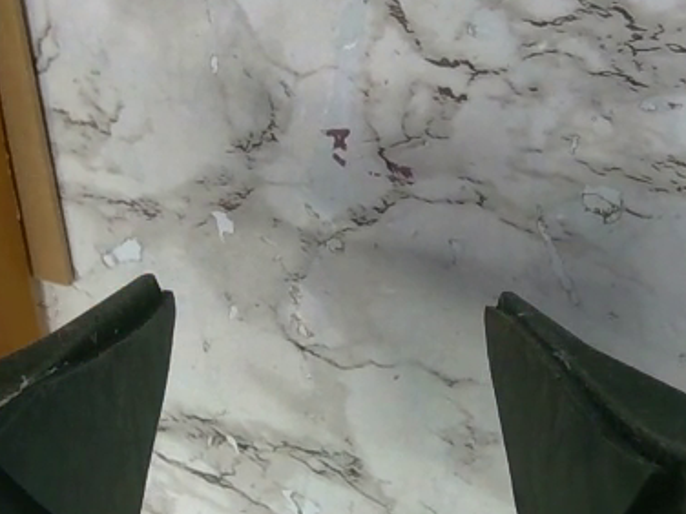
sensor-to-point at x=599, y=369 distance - 99 mm
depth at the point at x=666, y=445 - 70 mm
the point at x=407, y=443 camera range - 196 mm
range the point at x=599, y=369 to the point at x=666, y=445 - 29 mm
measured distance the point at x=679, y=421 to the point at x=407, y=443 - 122 mm
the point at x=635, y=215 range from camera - 143 mm
